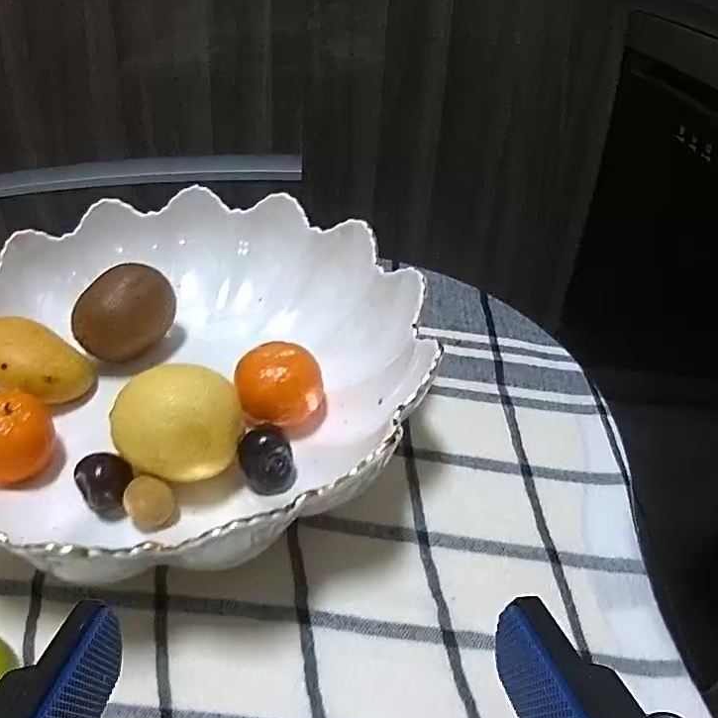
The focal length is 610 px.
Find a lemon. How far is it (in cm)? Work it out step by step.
Location: (174, 419)
Edges: (161, 477), (192, 365)
Span in pixels = √((192 − 161)² + (477 − 365)²) = 116 px
Actual span ≈ 5.2 cm
Distance from the camera = focal length × actual span ÷ span in pixels = 610 × 5.2 ÷ 116 = 27.3 cm
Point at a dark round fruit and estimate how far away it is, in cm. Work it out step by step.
Location: (267, 463)
Edges: (255, 427), (277, 492)
Span in pixels = √((277 − 255)² + (492 − 427)²) = 69 px
Actual span ≈ 3.2 cm
Distance from the camera = focal length × actual span ÷ span in pixels = 610 × 3.2 ÷ 69 = 28.3 cm
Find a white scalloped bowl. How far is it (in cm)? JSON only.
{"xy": [256, 276], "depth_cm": 37.9}
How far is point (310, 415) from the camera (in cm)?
32.0
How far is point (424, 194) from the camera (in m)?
0.78
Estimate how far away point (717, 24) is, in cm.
37.8
